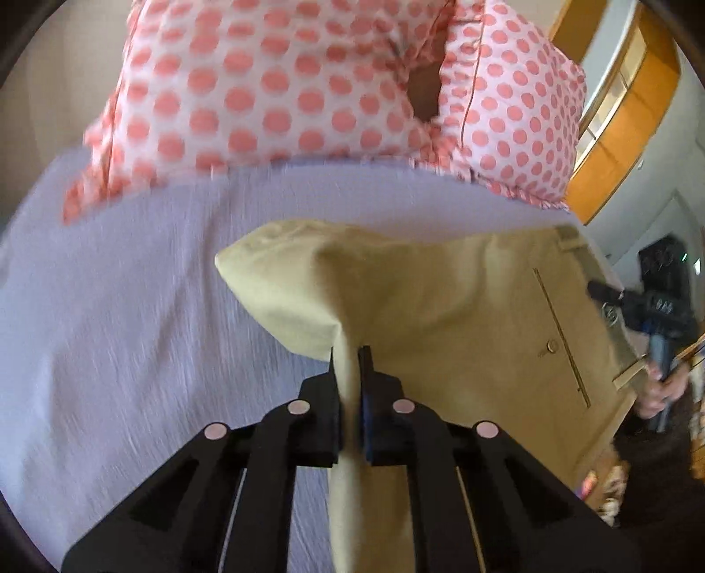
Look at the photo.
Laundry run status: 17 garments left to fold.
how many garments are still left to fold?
There are 17 garments left to fold.
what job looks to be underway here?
Handling a pair of khaki pants over a bed, likely to fold them.
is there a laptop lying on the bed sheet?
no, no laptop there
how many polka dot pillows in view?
two
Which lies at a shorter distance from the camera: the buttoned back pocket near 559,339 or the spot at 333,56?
buttoned back pocket near 559,339
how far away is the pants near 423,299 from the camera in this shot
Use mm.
175
